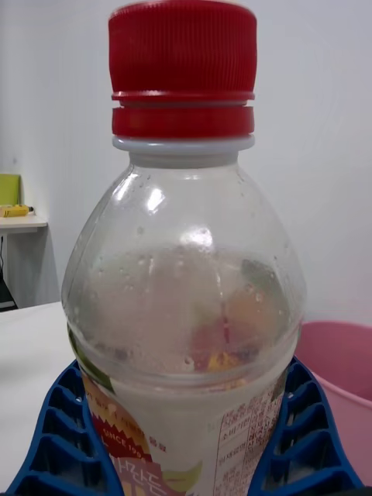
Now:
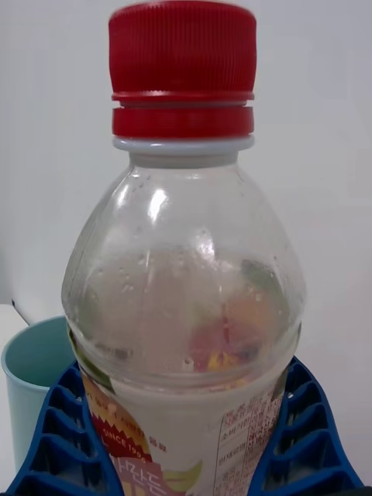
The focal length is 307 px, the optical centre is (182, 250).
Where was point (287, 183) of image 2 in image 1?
out of view
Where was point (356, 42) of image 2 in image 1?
out of view
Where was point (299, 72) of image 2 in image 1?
out of view
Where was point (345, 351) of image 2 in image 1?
out of view
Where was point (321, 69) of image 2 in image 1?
out of view
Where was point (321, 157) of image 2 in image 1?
out of view
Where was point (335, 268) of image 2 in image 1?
out of view
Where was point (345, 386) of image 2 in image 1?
out of view
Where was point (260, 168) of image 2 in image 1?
out of view
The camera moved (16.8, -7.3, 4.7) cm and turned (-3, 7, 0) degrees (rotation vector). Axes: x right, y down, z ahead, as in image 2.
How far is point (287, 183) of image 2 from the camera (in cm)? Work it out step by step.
Same point in image 1: out of view, so can't triangulate
Depth ≈ 27.6 cm
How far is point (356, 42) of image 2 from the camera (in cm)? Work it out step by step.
Same point in image 1: out of view, so can't triangulate
Depth ≈ 22.9 cm
